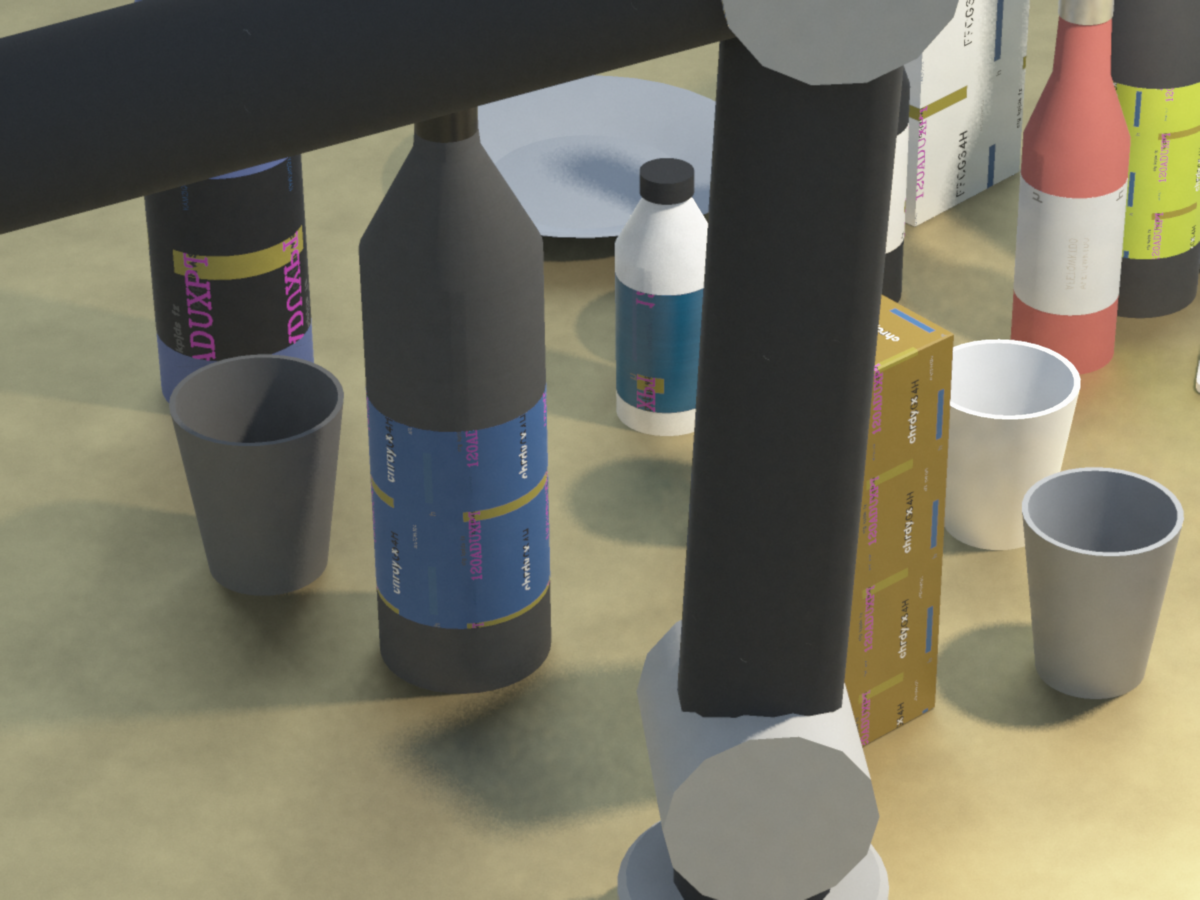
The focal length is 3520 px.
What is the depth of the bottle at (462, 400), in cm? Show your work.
Actual size: about 8.7 cm
Endpoints: (367, 405), (546, 396)
Size in pixels = sqrt((546 - 367)^2 + (405 - 396)^2) = 179 px
Depth = focal length * actual size / size in pixels = 3520 * 8.7 / 179 = 171.1 cm
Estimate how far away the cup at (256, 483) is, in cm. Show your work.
Actual size: about 12.6 cm
Endpoints: (256, 355), (256, 594)
Size in pixels = 594 - 355 = 239 px
Depth = focal length * actual size / size in pixels = 3520 * 12.6 / 239 = 185.6 cm
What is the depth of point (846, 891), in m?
1.578
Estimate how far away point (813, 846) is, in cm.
151.7
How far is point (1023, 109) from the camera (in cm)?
230.1
